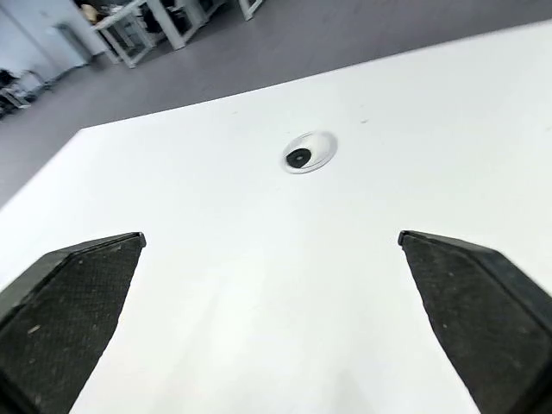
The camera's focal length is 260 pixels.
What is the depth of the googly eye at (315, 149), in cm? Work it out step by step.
True size ≈ 7.1 cm
Opposite edges: (282, 166), (336, 139)
Size in pixels = √((336 - 282)² + (166 - 139)²) = 60 px
Depth = focal length × true size / size in pixels = 260 × 7.1 / 60 = 30.8 cm
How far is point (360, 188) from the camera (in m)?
0.25
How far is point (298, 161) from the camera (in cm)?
31.7
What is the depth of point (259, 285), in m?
0.23
